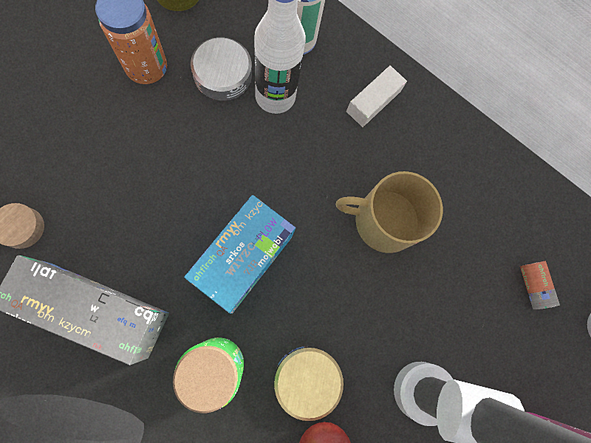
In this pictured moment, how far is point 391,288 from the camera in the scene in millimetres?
603

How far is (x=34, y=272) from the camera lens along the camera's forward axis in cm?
48.7

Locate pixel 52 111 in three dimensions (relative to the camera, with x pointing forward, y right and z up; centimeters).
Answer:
(61.6, -34.1, 15.4)

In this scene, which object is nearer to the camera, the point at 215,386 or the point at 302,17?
the point at 215,386

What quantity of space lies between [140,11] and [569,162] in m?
0.781

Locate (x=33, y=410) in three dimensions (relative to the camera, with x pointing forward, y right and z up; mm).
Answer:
(320, -191, -138)

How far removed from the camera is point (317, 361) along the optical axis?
54.0cm

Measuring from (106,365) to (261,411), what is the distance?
0.671 ft

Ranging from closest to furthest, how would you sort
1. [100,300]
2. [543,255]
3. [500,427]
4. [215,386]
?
[500,427] < [215,386] < [100,300] < [543,255]

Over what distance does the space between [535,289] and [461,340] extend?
4.78 inches

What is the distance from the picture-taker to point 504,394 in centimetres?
42.4

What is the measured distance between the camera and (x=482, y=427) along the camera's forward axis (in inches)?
14.81

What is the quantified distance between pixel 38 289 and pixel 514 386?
0.604 meters

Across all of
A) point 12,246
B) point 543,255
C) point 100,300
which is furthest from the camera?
point 543,255

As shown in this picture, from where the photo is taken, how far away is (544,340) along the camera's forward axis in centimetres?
60.6

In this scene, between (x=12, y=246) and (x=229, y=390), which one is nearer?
(x=229, y=390)

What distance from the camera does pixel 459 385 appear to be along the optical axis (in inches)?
16.38

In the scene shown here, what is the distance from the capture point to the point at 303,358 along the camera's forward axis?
0.540 m

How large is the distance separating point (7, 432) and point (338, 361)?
0.384 meters

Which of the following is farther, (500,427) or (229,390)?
(229,390)

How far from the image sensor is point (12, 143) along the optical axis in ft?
1.973

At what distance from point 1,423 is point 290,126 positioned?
482mm

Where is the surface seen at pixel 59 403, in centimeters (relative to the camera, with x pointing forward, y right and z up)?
(35.1, -18.9, -14.6)
